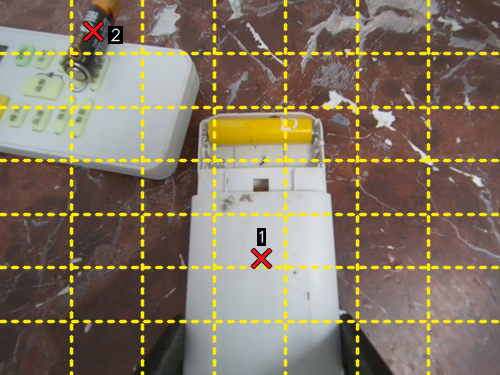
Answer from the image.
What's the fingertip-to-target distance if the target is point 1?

approximately 2.8 centimetres

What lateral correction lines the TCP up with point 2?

left: 7.1 centimetres

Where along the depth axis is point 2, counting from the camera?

approximately 10.8 centimetres

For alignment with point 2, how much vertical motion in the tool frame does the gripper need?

up: 9.3 centimetres

